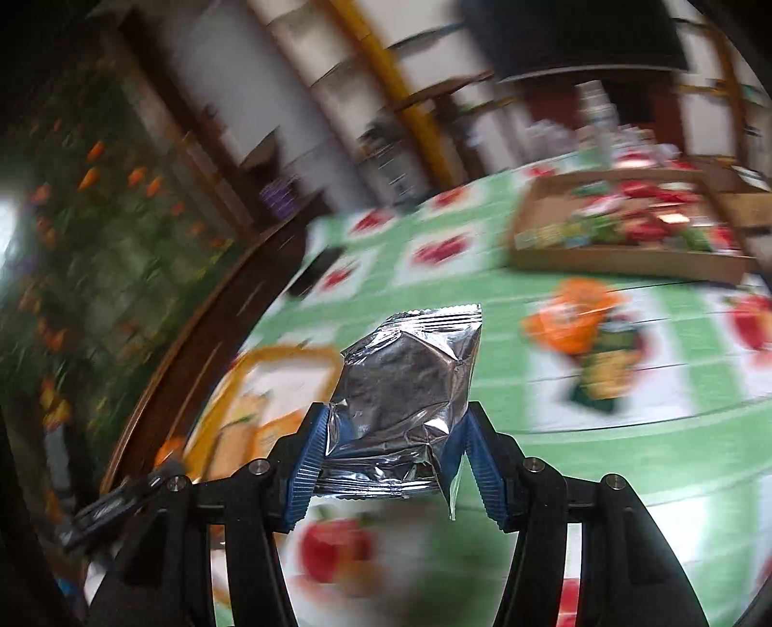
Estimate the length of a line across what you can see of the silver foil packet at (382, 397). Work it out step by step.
Real span: about 5.4 cm
Edge pixels: (335, 390), (466, 410)
Span in the image = sqrt((466 - 335)^2 + (410 - 390)^2) = 133 px
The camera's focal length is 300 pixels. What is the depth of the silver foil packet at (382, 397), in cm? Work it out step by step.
Distance from the camera = focal length * real span / span in the image = 300 * 5.4 / 133 = 12.2 cm
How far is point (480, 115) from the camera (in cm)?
116.6
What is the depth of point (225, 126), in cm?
139.5
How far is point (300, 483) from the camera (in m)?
0.078
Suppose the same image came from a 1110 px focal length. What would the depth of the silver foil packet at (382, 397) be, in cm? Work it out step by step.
Distance from the camera = focal length * real span / span in the image = 1110 * 5.4 / 133 = 45.1 cm
